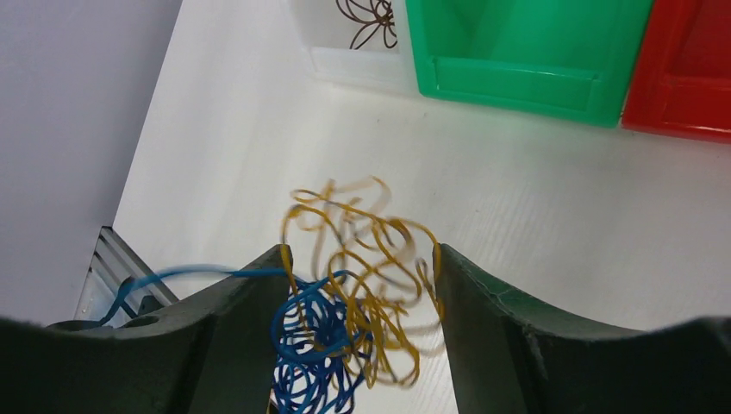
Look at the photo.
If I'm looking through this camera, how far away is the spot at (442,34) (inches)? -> roughly 9.4 inches
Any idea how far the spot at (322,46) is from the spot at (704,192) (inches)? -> roughly 10.7 inches
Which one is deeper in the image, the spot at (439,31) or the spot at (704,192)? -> the spot at (439,31)
